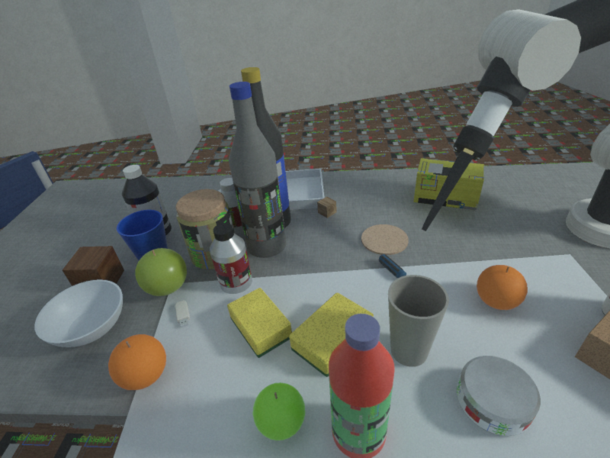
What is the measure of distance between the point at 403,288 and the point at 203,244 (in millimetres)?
341

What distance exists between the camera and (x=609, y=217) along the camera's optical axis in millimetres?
651

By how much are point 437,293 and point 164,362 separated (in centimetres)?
36.5

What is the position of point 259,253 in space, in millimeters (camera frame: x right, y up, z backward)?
(-83, -44, -699)

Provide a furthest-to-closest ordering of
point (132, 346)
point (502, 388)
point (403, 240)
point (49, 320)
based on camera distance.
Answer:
point (403, 240) > point (49, 320) > point (132, 346) > point (502, 388)

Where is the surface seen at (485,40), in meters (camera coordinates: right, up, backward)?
(0.264, 0.275, -0.559)

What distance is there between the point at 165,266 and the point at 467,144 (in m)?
0.488

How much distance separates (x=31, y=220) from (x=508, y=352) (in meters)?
0.974

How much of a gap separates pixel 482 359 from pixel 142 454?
420 millimetres

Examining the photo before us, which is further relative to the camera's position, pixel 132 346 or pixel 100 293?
pixel 100 293

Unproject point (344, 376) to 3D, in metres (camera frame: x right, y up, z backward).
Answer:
(0.036, -0.133, -0.345)

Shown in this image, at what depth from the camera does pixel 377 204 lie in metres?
0.814

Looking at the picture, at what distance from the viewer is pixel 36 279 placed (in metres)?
0.701

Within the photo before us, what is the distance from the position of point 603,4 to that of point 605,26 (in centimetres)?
2.7

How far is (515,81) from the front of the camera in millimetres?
521

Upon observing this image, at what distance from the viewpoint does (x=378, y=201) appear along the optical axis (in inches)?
32.41

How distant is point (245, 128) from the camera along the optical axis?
0.576 metres

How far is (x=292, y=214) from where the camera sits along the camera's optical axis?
2.656 ft

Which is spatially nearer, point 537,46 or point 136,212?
point 537,46

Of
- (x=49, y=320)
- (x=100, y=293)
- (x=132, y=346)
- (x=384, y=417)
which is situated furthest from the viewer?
(x=100, y=293)

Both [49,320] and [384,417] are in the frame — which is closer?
[384,417]

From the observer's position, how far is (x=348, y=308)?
0.551m

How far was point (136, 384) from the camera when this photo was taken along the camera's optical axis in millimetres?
478
